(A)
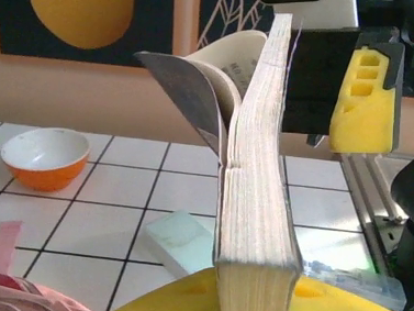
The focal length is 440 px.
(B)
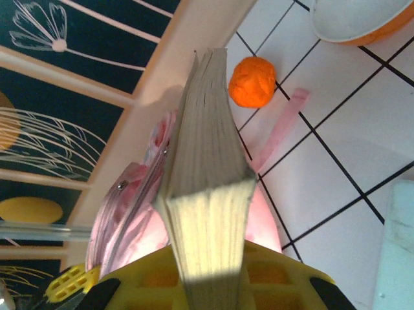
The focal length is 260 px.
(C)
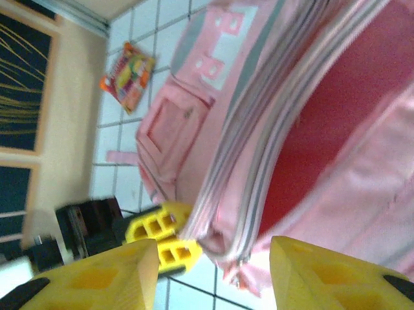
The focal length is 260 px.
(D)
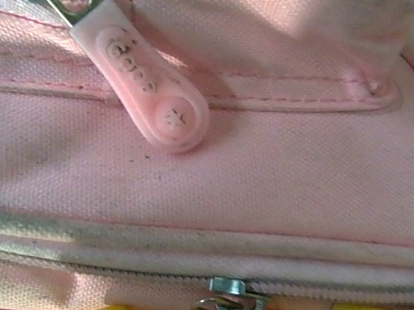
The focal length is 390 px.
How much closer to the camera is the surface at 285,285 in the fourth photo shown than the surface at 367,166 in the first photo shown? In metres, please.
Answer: 0.667
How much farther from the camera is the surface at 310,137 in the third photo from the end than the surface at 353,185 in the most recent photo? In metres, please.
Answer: 0.232
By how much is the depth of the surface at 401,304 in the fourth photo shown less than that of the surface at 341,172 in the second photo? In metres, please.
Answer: 0.199
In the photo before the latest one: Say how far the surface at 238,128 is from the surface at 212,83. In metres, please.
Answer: 0.177
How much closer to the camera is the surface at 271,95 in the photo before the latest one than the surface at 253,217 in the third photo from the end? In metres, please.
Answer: 0.158
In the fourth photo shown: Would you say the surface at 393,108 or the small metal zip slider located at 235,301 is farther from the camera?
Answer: surface at 393,108
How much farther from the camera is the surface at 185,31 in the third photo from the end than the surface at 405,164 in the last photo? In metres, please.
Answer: 0.431
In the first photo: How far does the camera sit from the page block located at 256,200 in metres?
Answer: 0.073
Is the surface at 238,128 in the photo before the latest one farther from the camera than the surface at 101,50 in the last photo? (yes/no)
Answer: yes
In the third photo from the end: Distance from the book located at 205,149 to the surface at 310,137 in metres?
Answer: 0.296
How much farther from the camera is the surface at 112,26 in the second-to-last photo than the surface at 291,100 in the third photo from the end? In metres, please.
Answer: 0.336
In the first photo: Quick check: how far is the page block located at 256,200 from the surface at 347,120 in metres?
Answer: 0.139
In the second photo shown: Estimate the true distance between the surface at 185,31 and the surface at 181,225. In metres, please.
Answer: 0.551
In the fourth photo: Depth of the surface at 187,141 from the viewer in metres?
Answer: 0.087
